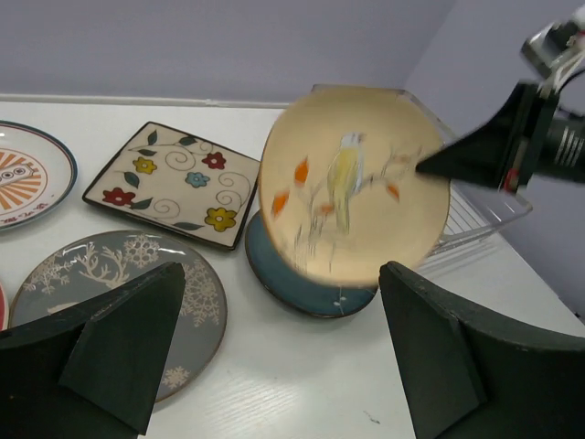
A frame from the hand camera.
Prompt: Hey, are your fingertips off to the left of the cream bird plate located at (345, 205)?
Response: Yes

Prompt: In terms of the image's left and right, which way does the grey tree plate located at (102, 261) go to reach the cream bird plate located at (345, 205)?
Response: right

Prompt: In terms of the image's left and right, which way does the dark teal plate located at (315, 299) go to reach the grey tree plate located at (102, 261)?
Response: left

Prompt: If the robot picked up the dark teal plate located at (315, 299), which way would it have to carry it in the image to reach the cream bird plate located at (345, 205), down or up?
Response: up

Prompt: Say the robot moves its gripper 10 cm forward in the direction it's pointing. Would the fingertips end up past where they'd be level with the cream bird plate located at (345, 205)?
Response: No

